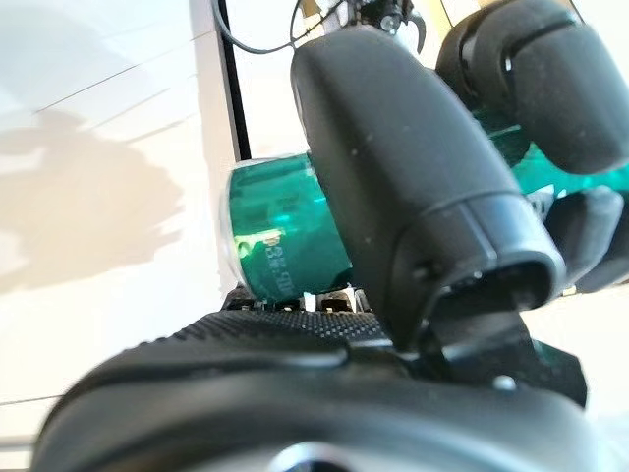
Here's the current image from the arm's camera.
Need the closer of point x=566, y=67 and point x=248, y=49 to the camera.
Point x=566, y=67.
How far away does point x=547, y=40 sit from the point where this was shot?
0.076 metres.
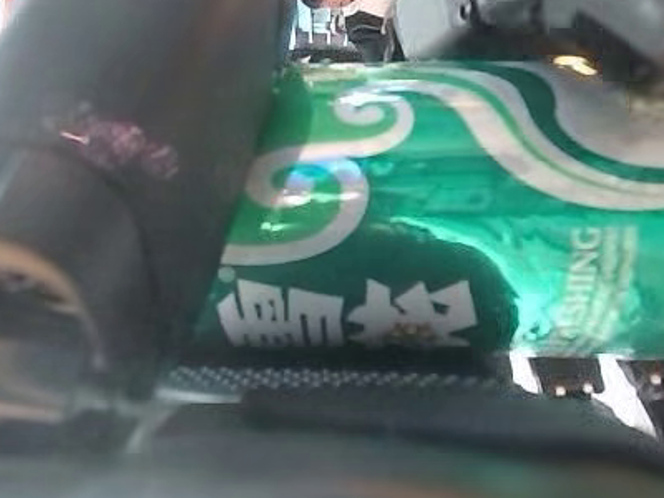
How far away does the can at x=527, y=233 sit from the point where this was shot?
0.076 metres.
